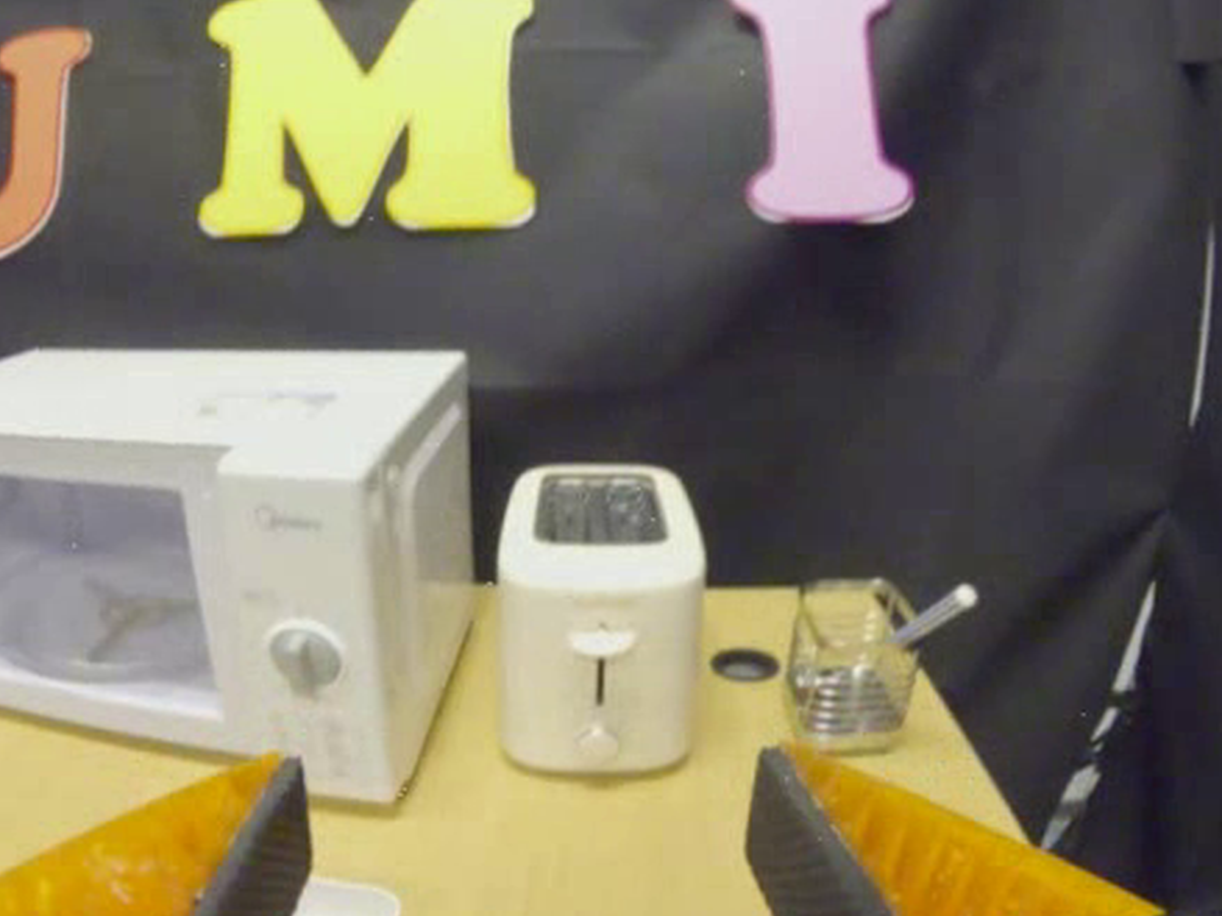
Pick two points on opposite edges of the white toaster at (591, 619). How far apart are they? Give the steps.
Real span ~ 12.2 cm
Edge pixels: (499, 619), (700, 619)
Span in pixels = 700 - 499 = 201 px
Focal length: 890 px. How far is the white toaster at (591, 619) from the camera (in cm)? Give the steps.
Depth = focal length * real span / span in pixels = 890 * 12.2 / 201 = 54.0 cm
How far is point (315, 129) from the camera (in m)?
0.889
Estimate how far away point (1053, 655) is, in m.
0.881
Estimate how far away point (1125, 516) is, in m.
0.825
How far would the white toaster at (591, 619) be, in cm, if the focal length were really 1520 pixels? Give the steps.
Depth = focal length * real span / span in pixels = 1520 * 12.2 / 201 = 92.3 cm
